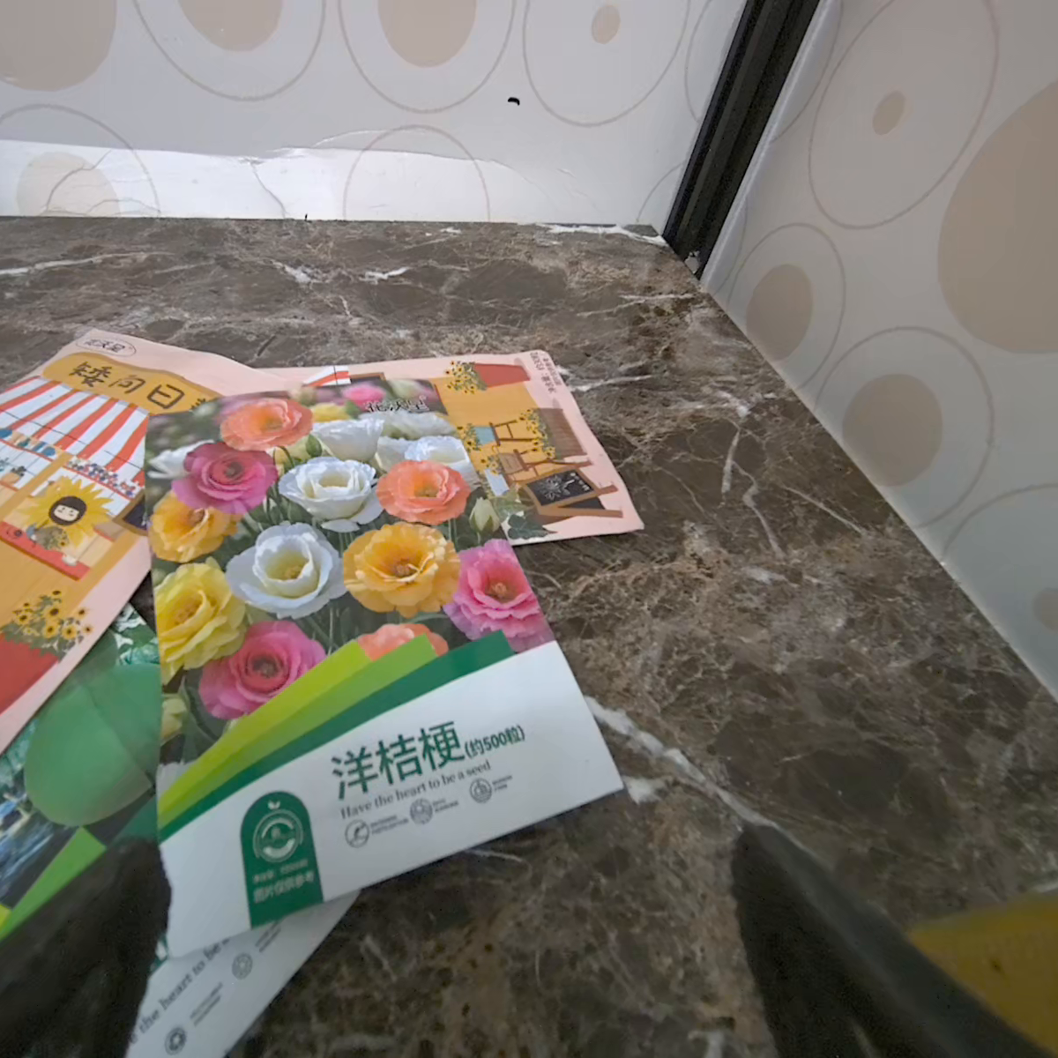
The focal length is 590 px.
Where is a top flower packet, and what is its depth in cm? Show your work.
Location: (323, 519)
Endpoints: (154, 593), (484, 487)
Span in the image = sqrt((484 - 154)**2 + (593 - 487)**2) = 347 px
Physical span ~ 11.9 cm
Depth = focal length * physical span / span in the image = 590 * 11.9 / 347 = 20.2 cm
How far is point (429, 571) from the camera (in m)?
0.20
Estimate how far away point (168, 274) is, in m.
0.31
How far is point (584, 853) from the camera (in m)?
0.16
